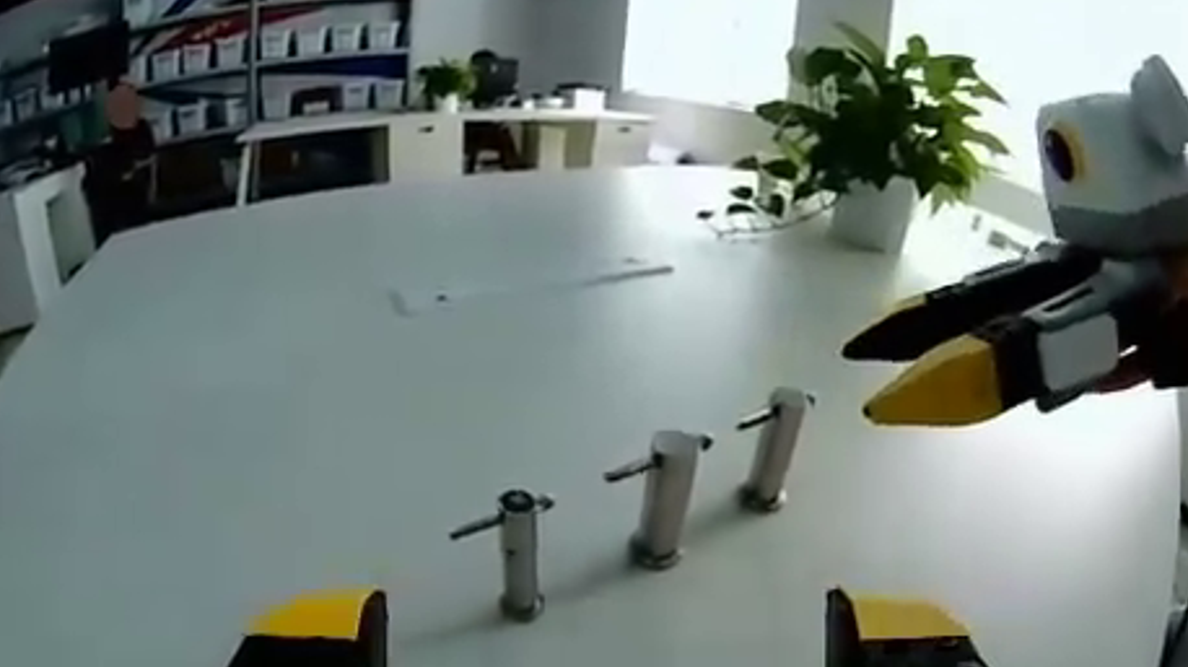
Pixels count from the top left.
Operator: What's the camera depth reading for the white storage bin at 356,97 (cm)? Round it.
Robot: Around 440 centimetres.
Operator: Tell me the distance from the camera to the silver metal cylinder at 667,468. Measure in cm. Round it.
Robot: The silver metal cylinder at 667,468 sits about 21 centimetres away.
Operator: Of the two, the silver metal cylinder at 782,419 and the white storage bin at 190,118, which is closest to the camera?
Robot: The closer one is the silver metal cylinder.
